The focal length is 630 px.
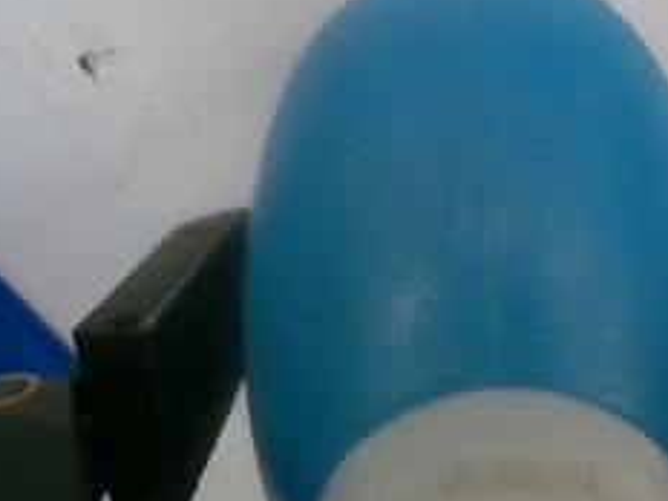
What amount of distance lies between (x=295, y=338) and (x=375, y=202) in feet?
0.07

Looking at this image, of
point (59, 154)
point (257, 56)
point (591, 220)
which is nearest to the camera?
point (591, 220)

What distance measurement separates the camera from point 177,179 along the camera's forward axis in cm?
23.1

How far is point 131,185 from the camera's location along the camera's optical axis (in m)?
0.23

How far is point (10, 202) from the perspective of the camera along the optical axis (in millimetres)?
244

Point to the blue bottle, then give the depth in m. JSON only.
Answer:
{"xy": [485, 202], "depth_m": 0.078}

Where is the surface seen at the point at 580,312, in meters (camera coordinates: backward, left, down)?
(-0.073, -0.030, 0.008)

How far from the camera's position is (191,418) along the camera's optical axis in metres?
0.09

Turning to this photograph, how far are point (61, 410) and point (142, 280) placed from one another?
2.1 centimetres

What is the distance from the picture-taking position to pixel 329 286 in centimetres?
8.1

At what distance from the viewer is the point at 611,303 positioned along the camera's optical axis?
0.07 metres

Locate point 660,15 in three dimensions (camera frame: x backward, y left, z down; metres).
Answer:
(-0.187, -0.105, -0.075)

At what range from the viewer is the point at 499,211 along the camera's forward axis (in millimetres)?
77

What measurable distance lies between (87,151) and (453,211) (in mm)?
187

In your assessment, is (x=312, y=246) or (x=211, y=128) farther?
(x=211, y=128)

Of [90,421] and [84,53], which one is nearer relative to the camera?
[90,421]

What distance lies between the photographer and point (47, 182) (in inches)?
9.39
